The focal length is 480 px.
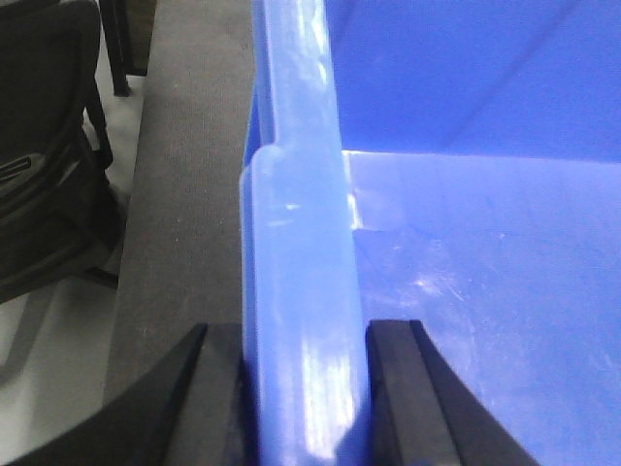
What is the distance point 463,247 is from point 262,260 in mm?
246

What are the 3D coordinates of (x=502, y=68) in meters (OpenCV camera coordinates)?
(0.107, -0.075, 0.251)

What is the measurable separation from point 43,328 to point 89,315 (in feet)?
0.393

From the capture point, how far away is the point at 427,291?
29.0 cm

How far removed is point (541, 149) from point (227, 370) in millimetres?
313

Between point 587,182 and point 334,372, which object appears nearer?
point 334,372

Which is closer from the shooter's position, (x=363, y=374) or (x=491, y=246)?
(x=363, y=374)

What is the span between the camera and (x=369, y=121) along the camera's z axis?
0.958 feet

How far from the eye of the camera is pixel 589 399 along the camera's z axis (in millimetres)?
280

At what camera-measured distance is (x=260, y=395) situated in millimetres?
80

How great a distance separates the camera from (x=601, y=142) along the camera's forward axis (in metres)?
0.321

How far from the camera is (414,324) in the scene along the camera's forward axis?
0.314ft

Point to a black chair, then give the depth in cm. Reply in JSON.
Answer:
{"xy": [49, 165], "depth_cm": 76.8}

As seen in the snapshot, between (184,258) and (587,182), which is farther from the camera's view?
(184,258)

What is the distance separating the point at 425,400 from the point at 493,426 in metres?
0.010

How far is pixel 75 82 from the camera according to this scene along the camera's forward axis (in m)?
0.679

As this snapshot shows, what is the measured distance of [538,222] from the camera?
0.322 metres

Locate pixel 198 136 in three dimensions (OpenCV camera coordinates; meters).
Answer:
(-0.120, -0.092, 0.589)
